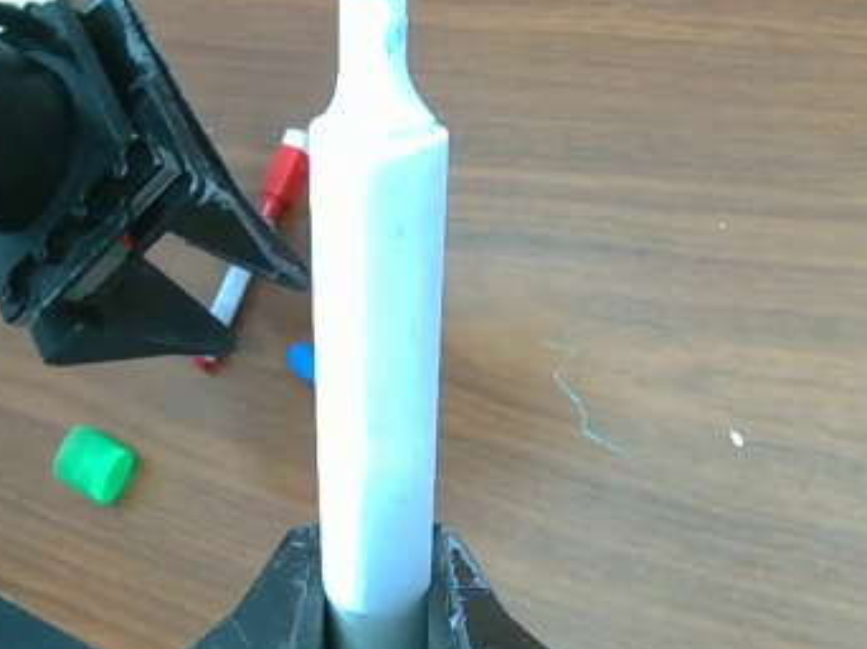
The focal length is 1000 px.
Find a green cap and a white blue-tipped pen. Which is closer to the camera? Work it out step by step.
Green cap: pixel (95, 462), depth ≈ 42.9 cm
White blue-tipped pen: pixel (376, 138), depth ≈ 8.8 cm
Comparison: 8.8 < 42.9
Answer: white blue-tipped pen
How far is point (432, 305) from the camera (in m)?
0.099
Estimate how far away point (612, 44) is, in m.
0.388
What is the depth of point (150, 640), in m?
0.410
